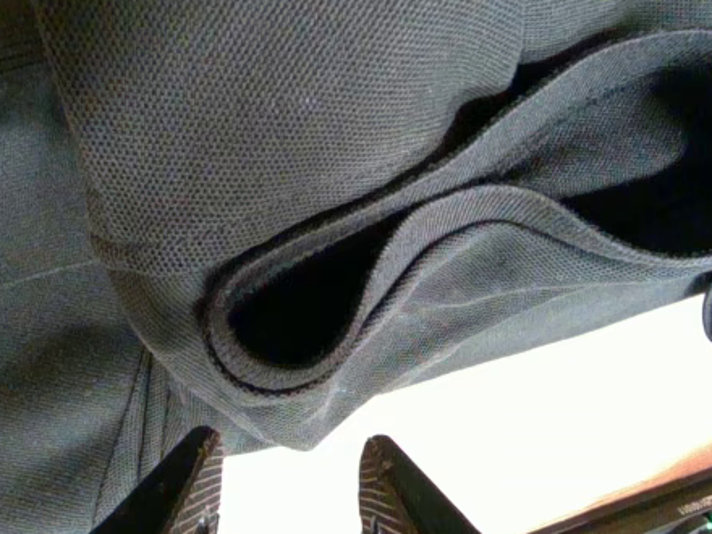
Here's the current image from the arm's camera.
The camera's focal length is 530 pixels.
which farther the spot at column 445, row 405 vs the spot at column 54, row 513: the spot at column 445, row 405
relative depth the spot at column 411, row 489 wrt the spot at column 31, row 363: -6.7 centimetres
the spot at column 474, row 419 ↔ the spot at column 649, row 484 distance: 27.6 centimetres
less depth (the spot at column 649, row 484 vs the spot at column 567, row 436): the spot at column 567, row 436
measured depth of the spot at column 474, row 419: 27.0 centimetres
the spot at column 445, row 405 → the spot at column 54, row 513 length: 16.8 centimetres
